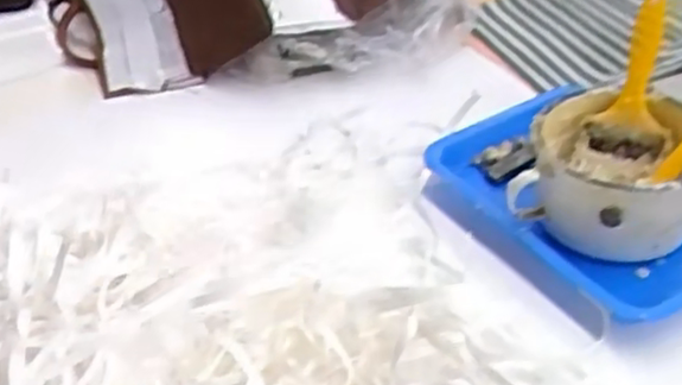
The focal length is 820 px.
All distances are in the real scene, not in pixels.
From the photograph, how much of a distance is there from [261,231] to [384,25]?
39.8 cm

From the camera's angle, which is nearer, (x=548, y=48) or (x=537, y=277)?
(x=537, y=277)

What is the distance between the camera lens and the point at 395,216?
0.734 metres

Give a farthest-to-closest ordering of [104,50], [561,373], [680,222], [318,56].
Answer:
[104,50]
[318,56]
[680,222]
[561,373]

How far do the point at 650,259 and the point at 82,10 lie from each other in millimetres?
776

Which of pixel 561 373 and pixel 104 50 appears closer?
pixel 561 373

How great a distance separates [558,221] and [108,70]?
59.7 centimetres

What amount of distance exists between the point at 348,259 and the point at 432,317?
0.079 meters

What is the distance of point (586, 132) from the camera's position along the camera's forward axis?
71.7 centimetres

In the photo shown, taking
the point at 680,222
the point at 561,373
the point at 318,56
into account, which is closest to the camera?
the point at 561,373

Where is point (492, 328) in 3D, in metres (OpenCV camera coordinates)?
(0.101, 0.091, 0.546)

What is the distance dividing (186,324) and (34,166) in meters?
0.417

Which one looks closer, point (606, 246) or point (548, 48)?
point (606, 246)

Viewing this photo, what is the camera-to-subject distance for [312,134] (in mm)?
805

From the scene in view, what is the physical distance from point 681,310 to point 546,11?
1.692ft

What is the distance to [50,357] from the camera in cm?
56.7

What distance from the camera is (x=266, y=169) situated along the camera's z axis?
2.366ft

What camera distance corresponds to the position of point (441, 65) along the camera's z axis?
37.03 inches

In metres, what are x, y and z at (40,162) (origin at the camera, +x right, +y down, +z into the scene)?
(-0.352, -0.036, 0.967)

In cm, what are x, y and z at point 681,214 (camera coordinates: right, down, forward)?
(26.3, 1.7, 63.0)

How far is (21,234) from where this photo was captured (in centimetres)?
68.3

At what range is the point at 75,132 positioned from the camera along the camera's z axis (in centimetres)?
97.9

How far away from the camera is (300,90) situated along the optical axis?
3.120ft
